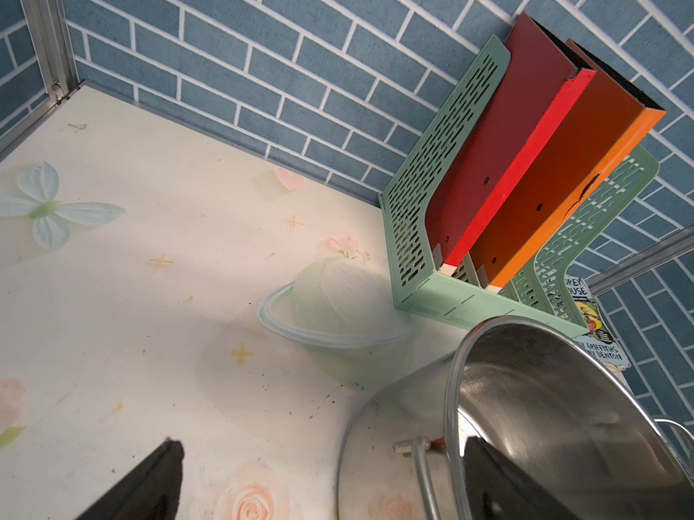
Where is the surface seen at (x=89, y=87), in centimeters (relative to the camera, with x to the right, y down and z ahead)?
(-39.7, -24.9, 43.4)

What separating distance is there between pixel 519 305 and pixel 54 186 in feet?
2.047

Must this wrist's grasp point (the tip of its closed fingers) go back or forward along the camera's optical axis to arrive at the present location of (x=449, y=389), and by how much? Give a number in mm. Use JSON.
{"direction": "forward", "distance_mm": 97}

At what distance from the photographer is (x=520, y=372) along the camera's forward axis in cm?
32.2

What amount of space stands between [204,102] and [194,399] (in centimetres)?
42.9

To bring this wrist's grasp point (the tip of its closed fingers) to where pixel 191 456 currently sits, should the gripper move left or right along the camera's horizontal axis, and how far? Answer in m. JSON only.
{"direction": "left", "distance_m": 0.128}

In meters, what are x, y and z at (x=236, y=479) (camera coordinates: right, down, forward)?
(-0.099, 0.182, 0.241)

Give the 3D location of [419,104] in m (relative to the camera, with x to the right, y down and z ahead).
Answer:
(0.114, -0.231, 0.494)

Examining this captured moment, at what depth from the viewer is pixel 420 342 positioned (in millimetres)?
437

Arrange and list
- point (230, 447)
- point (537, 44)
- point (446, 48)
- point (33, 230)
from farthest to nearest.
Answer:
point (446, 48), point (537, 44), point (33, 230), point (230, 447)

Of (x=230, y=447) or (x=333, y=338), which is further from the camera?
(x=333, y=338)

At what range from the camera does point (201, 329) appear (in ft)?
0.976

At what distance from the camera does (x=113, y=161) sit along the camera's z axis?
1.190 feet

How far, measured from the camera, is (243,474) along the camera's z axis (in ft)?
0.803

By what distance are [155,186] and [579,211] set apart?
71.0cm

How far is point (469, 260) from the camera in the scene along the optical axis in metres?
0.463

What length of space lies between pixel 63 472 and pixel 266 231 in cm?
30.6

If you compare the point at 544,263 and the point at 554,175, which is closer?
the point at 554,175

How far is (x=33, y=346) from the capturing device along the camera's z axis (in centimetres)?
22.4

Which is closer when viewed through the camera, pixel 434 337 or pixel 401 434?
pixel 401 434

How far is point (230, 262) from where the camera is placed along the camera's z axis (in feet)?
1.179

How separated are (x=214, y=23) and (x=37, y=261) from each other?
35.5 cm

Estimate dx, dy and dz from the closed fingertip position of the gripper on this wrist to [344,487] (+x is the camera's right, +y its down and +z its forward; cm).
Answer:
(0.5, 14.3, 16.9)

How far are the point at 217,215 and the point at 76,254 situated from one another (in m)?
0.159

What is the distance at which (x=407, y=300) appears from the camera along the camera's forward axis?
0.443m

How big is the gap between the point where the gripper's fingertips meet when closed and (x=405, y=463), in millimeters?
137

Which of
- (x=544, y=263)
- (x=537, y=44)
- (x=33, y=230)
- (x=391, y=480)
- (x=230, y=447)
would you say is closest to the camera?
(x=391, y=480)
